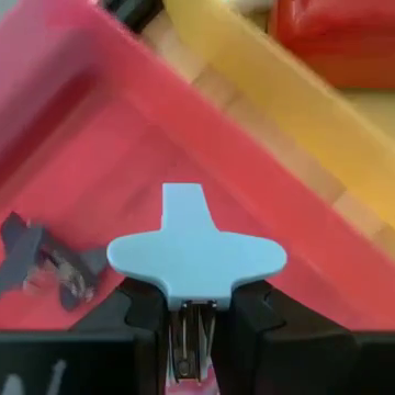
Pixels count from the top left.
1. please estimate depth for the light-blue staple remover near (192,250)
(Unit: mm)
78 mm.
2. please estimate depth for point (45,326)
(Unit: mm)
172 mm.
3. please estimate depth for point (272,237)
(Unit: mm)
171 mm.
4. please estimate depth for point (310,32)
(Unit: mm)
143 mm.
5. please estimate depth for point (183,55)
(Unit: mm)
186 mm.
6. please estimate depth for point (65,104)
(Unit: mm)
177 mm.
